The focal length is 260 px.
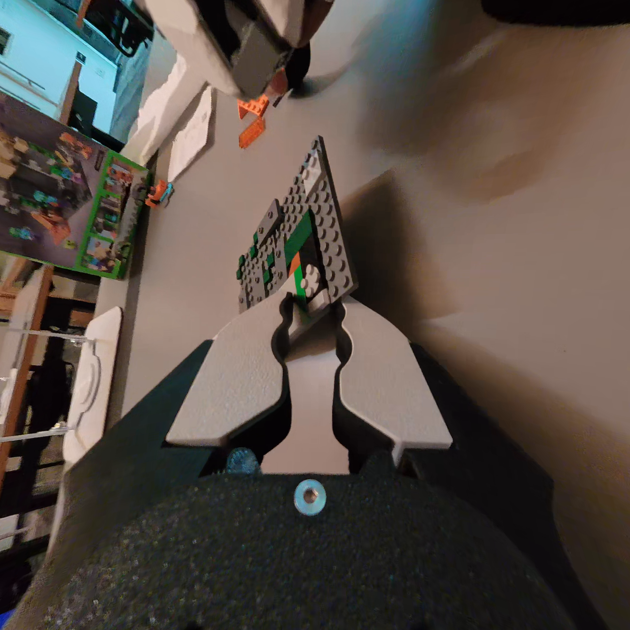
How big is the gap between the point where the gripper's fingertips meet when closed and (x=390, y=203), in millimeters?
76

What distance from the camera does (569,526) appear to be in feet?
0.304

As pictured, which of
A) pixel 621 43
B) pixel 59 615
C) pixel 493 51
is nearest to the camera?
pixel 59 615

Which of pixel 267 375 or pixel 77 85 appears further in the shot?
pixel 77 85

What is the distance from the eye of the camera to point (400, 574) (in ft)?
0.133

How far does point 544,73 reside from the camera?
0.123m

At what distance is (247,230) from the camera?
0.801 feet

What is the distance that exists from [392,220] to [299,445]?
0.150 m

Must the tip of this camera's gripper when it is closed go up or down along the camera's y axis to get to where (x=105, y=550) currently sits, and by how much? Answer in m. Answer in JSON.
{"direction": "down", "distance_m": 0.047}

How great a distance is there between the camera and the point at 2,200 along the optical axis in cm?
33.3

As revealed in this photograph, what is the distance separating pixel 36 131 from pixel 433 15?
47.7cm

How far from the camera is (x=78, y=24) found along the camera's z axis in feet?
7.093

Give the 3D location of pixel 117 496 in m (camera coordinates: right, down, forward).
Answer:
(-0.039, 0.036, 0.052)

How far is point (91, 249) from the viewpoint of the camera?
398 millimetres

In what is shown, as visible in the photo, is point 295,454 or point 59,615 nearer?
point 59,615

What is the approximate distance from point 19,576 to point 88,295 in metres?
2.709

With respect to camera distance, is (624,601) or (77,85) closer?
(624,601)

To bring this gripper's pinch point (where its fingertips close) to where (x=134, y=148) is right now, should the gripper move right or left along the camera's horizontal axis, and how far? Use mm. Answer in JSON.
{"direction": "left", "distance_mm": 295}

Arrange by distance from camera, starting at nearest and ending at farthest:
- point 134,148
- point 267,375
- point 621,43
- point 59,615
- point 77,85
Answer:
point 59,615 → point 267,375 → point 621,43 → point 134,148 → point 77,85

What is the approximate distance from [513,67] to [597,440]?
0.172m

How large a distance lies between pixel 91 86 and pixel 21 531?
240.20 inches

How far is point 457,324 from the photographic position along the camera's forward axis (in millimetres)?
126

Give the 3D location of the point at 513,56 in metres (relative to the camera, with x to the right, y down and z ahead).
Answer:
(0.099, -0.130, 0.132)

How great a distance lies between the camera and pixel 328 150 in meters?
0.200

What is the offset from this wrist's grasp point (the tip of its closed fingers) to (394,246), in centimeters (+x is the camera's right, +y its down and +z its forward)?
(4.7, -3.1, 0.9)

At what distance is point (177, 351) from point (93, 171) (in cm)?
32.8

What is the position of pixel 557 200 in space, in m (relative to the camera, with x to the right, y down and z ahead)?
(0.102, -0.048, 0.112)
